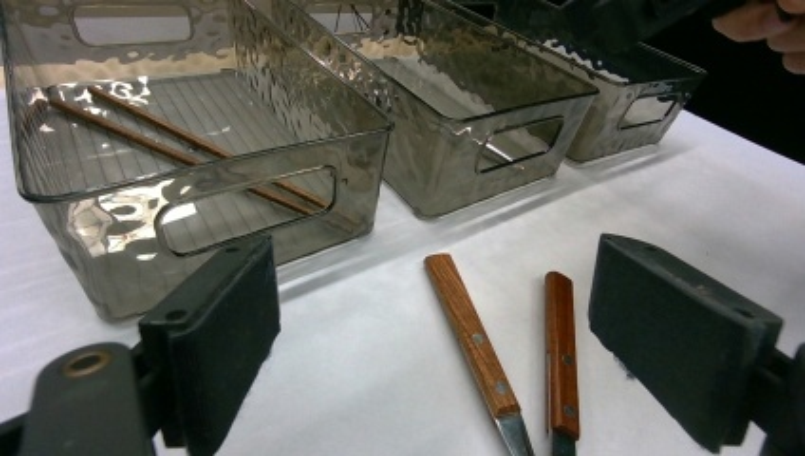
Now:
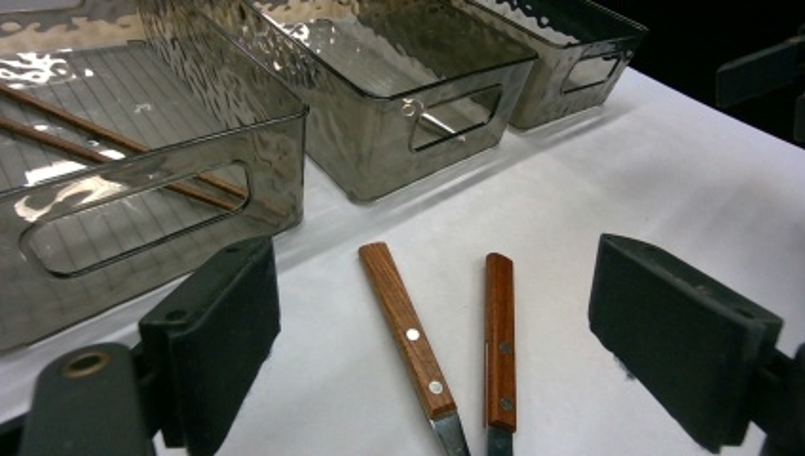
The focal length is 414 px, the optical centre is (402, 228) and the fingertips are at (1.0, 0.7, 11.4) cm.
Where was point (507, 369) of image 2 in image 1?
[570, 379]
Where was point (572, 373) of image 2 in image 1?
[634, 392]
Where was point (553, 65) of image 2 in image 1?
[611, 102]
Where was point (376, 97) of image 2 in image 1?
[452, 119]
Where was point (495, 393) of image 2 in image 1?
[558, 400]
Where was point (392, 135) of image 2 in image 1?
[460, 156]
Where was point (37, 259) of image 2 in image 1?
[164, 238]
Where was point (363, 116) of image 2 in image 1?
[436, 137]
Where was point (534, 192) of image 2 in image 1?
[590, 220]
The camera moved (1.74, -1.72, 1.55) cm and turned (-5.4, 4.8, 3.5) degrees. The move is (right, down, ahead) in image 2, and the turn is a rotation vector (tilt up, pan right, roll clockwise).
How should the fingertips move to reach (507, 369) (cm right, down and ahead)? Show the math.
In image 1: (570, 379)
Lens distortion: small
Corrected for the turn = (570, 379) rotated by (5.4, -4.8, -3.5) degrees = (534, 324)
Shift in y = 324 − 369 = -45 px
Pixels from centre = 324 − 228 = 96 px
Depth = (focal length × move down − pixels from centre × move ahead) ÷ shift = (414 × (-1.72) − 96 × 1.55) ÷ (-45) = (-712.08 − 148.8) ÷ (-45) = -860.88 ÷ (-45) = 19.1 cm
Right of the camera = (x − centre x) × depth ÷ focal length = (507 − 402) × 19.1 ÷ 414 = 4.8 cm
Down from the camera = (y − centre y) × depth ÷ focal length = (369 − 228) × 19.1 ÷ 414 = 6.5 cm
Offset = (right, down, depth) − fingertips = (4.8, 6.5, 19.1) − (1.0, 0.7, 11.4) = (3.8, 5.8, 7.7) cm
Would closing now pinch that exact spot? no
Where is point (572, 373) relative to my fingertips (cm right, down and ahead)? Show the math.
In image 1: (634, 392)
Lens distortion: small
Corrected for the turn = (634, 392) rotated by (5.4, -4.8, -3.5) degrees = (592, 330)
Shift in y = 330 − 373 = -43 px
Pixels from centre = 330 − 228 = 102 px
Depth = (focal length × move down − pixels from centre × move ahead) ÷ shift = (414 × (-1.72) − 102 × 1.55) ÷ (-43) = (-712.08 − 158.1) ÷ (-43) = -870.18 ÷ (-43) = 20.2 cm
Right of the camera = (x − centre x) × depth ÷ focal length = (572 − 402) × 20.2 ÷ 414 = 8.3 cm
Down from the camera = (y − centre y) × depth ÷ focal length = (373 − 228) × 20.2 ÷ 414 = 7.1 cm
Offset = (right, down, depth) − fingertips = (8.3, 7.1, 20.2) − (1.0, 0.7, 11.4) = (7.3, 6.4, 8.8) cm
Would closing now pinch that exact spot? no
